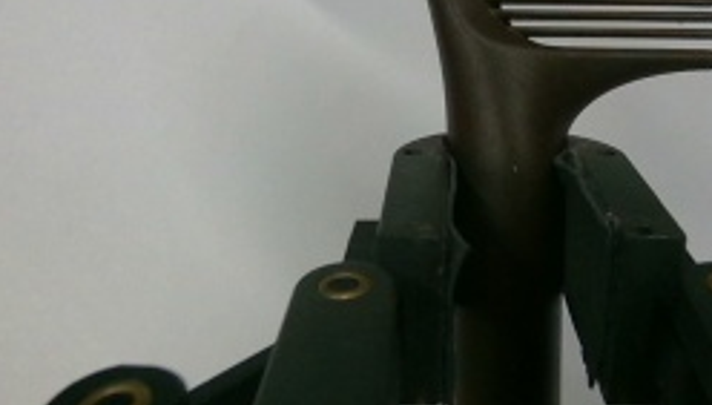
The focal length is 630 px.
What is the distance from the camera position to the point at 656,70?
0.253 feet

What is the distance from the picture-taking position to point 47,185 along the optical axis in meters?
0.217

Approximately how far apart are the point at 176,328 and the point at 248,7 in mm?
116

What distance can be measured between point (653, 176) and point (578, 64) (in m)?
0.129

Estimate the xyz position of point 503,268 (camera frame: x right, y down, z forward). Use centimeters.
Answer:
(2.1, 0.9, 8.6)

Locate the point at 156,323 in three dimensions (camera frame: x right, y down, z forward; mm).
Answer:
(-56, 34, 195)

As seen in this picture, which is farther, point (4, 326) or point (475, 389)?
point (4, 326)

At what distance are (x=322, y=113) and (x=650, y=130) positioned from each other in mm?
109

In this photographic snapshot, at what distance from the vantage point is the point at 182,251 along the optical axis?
202 millimetres

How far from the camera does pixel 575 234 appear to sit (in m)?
0.081

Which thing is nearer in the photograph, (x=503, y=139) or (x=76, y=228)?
(x=503, y=139)

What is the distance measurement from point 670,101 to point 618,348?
0.154 meters

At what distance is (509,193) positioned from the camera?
0.083 m

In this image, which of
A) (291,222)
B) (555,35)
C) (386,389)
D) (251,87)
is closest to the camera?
(386,389)

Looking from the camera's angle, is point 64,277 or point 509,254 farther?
point 64,277

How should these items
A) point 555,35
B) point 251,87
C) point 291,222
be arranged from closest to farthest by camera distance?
1. point 555,35
2. point 291,222
3. point 251,87

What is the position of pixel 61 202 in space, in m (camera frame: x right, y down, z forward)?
(-0.092, -0.001, 0.214)

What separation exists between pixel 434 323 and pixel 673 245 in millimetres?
29

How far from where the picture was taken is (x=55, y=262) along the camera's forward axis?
8.11 inches

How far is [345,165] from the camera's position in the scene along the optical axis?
20.4 cm

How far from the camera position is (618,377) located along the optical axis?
0.072 m

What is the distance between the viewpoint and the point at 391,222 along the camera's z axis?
7.5 centimetres

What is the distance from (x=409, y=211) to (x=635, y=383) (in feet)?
0.112
